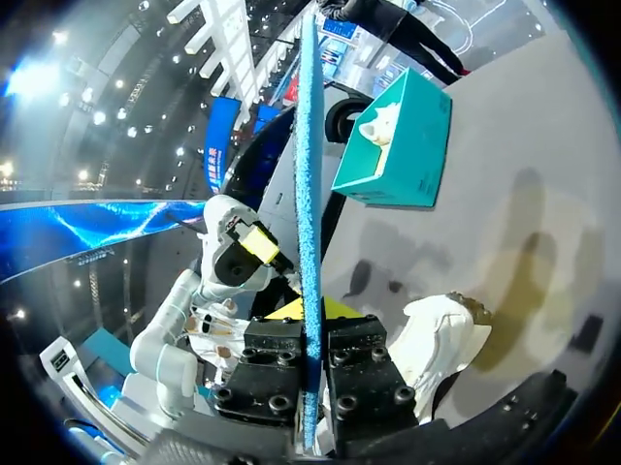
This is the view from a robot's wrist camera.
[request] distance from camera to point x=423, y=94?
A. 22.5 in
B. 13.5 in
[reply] B.
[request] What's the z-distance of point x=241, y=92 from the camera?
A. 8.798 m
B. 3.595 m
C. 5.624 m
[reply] C.
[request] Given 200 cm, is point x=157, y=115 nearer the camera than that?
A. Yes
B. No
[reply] B.
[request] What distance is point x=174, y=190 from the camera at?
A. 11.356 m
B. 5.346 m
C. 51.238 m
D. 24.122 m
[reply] B.
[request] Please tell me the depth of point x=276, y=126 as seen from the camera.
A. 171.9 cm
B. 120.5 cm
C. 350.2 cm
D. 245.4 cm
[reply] D.
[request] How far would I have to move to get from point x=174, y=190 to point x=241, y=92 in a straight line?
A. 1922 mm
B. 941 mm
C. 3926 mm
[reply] C.
